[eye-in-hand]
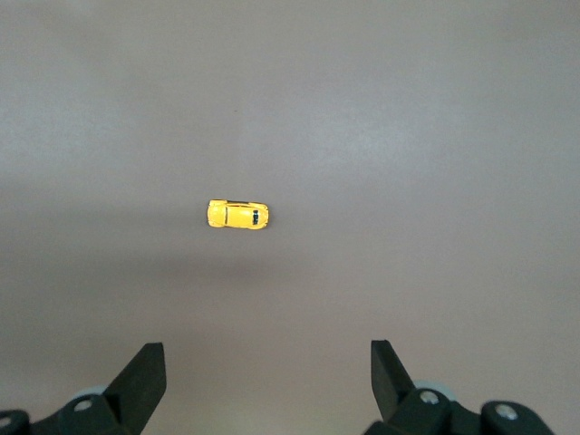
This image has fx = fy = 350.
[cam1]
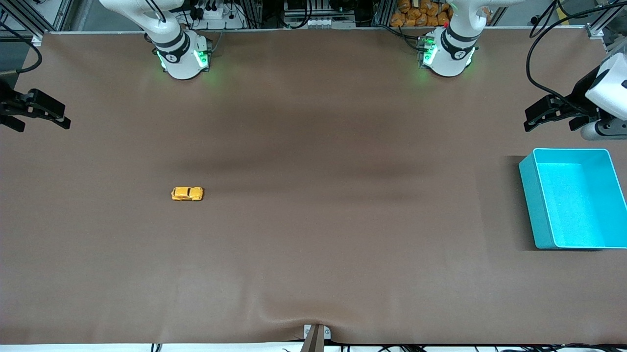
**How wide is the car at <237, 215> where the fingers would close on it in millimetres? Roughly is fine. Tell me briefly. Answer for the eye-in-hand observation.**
Something like 43 millimeters.

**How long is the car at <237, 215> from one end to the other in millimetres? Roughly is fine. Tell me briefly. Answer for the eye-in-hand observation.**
About 104 millimeters.

